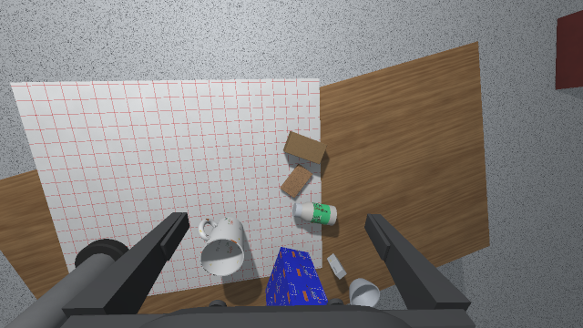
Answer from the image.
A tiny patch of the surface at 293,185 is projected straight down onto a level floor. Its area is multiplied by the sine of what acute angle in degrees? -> about 90°
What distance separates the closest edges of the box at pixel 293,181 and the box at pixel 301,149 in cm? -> about 1.5 cm
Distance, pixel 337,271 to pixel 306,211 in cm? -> about 15.8 cm
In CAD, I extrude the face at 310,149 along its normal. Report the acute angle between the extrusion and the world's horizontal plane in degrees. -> about 90°
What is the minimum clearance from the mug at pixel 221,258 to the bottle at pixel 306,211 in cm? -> about 10.9 cm
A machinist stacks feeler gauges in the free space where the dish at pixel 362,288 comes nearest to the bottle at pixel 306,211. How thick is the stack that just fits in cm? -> about 18.2 cm
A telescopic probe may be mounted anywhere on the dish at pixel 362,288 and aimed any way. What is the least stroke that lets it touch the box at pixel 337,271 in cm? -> about 7.4 cm
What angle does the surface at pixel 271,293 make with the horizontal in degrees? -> about 90°
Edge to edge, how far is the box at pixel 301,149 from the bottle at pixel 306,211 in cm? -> about 8.7 cm
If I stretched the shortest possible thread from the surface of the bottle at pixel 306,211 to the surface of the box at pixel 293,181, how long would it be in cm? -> about 1.0 cm
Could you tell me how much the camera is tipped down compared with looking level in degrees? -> about 75°
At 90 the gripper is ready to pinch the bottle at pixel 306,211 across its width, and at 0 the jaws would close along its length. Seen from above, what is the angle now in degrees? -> about 11°
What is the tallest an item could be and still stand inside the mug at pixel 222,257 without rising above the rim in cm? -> about 9.1 cm
